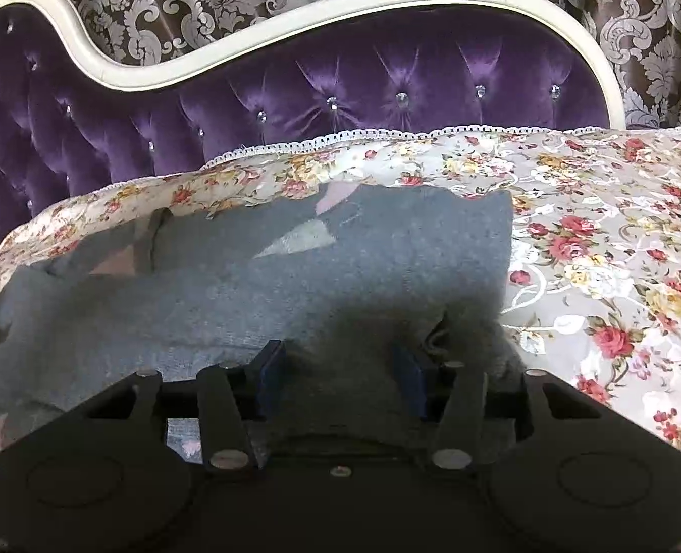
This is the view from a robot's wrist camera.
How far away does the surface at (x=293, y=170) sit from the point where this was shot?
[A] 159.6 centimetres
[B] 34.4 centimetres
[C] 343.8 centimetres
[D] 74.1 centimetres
B
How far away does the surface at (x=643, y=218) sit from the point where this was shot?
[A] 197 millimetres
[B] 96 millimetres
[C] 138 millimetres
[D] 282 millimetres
A
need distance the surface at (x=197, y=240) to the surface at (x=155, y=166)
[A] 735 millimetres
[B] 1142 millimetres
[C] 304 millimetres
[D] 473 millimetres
C
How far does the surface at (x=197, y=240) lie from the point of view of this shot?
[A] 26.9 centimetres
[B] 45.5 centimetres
A
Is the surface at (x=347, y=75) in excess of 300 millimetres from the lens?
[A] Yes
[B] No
A
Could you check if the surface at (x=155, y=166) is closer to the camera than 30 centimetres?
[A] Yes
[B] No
B
